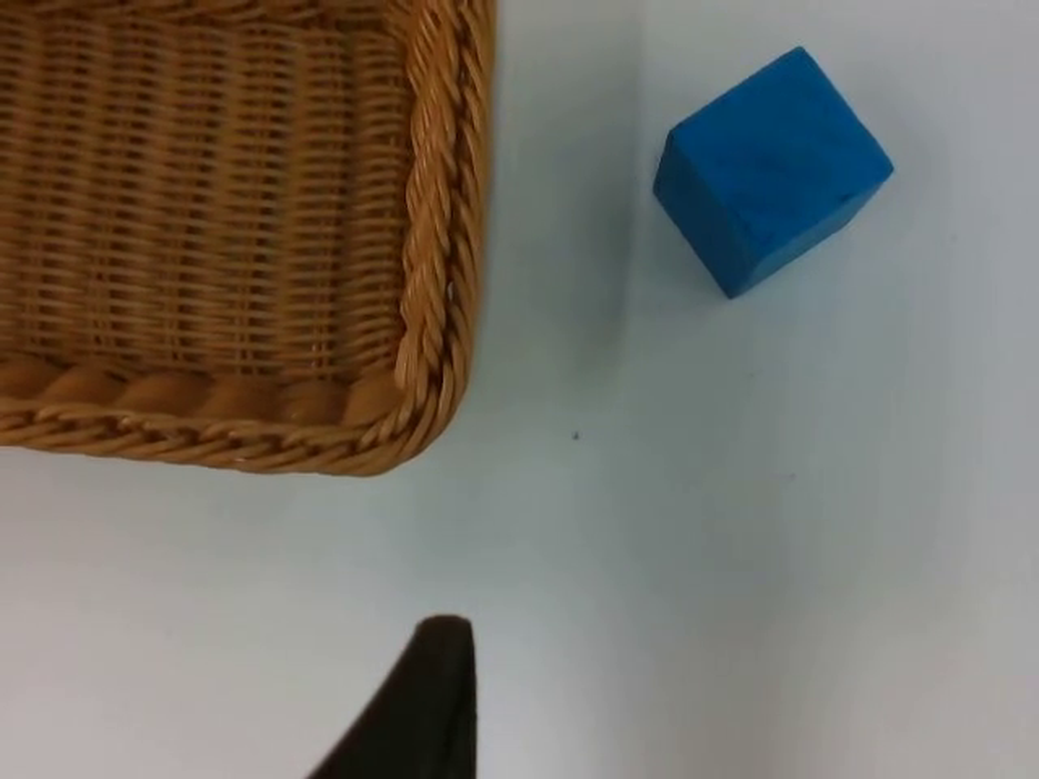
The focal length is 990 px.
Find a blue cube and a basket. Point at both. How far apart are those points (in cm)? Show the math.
Blue cube: at (775, 171), depth ≈ 30.3 cm
Basket: at (435, 244), depth ≈ 29.0 cm
Offset across the image ≈ 10.5 cm
Depth offset = 30.3 − 29.0 = 1.3 cm
Distance = √(offset across the image² + depth offset²) = √(10.5² + 1.3²) = 10.6 cm
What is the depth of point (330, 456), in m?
0.282
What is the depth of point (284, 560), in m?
0.340
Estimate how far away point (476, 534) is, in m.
0.339
